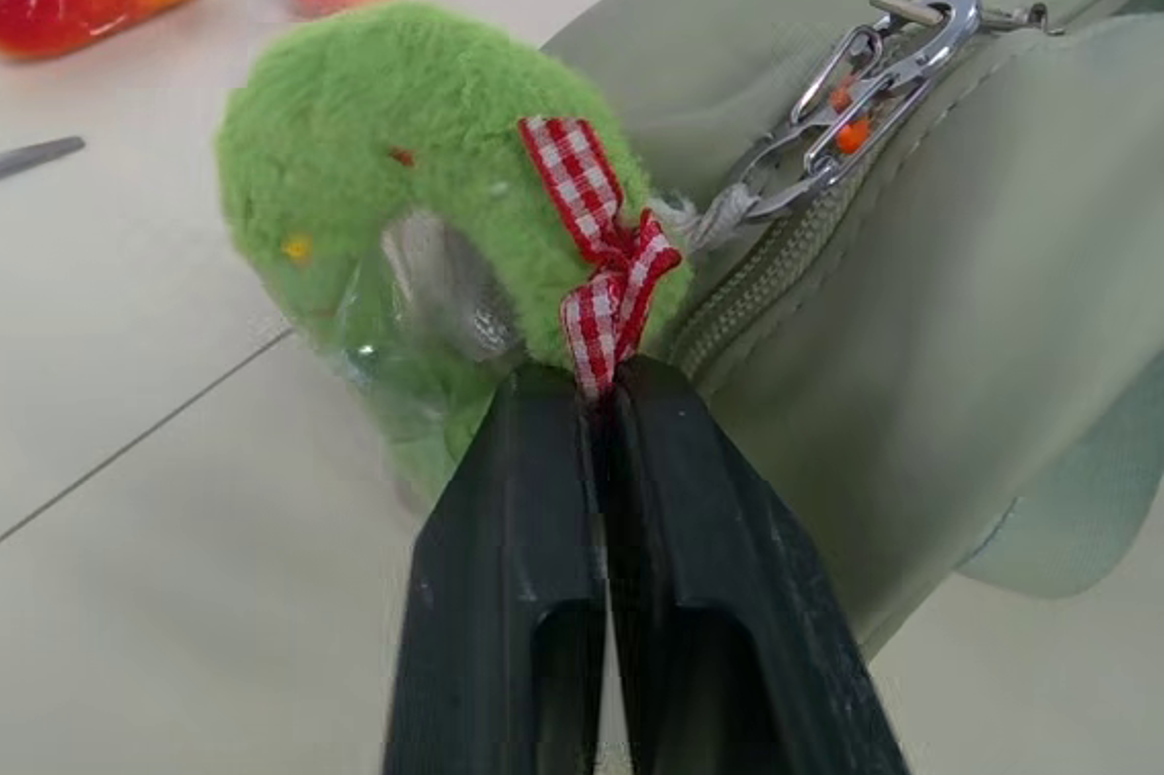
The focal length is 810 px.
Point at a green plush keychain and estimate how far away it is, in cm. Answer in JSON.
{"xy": [389, 113], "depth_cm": 8.9}
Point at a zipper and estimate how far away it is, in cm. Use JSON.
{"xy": [792, 240], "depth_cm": 9.9}
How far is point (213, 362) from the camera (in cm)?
25.0
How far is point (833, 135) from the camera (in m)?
0.09
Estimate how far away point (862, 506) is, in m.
0.09
